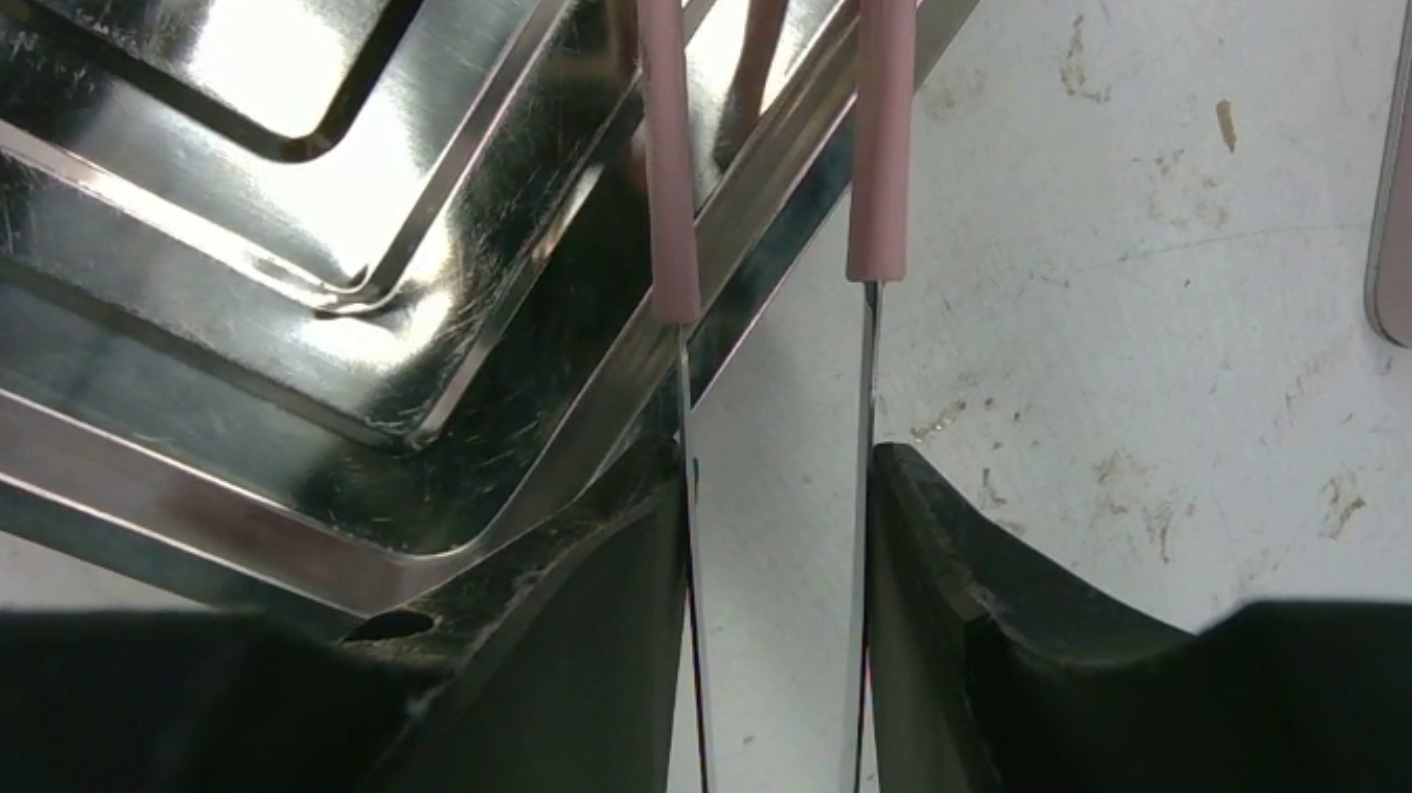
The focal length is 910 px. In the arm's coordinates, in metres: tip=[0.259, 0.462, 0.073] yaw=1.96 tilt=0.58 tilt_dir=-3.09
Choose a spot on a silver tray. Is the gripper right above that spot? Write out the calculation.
Silver tray: at (291, 360)
Going straight down, the gripper lands at: (731, 358)
Gap right in the picture ~ -0.087 m
Gap up in the picture ~ 0.003 m
Picture right, in the arm's axes = (cos(yaw), sin(yaw)) = (cos(1.96), sin(1.96)) = (-0.379, 0.925)
Picture up, in the arm's axes = (-sin(yaw), cos(yaw)) = (-0.925, -0.379)
Move = gap right * picture right + gap up * picture up = -0.087 * (-0.379, 0.925) + 0.003 * (-0.925, -0.379) = (0.030, -0.082) m
Goal = tip + move = (0.259, 0.462) + (0.030, -0.082) = (0.289, 0.380) m
Length of the move = sqrt(0.030**2 + (-0.082)**2) = 0.087 m
Lined up (within 0.02 m)? 0.087 >= 0.02, so no
